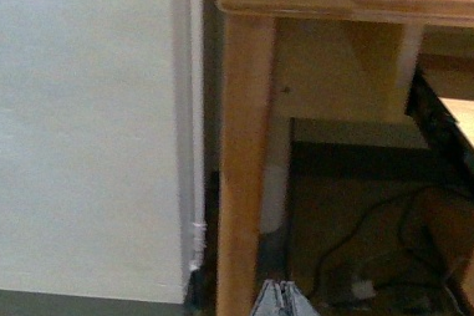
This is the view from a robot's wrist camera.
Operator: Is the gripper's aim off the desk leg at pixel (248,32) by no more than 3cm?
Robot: yes
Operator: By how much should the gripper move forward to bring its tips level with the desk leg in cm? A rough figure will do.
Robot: ~31cm
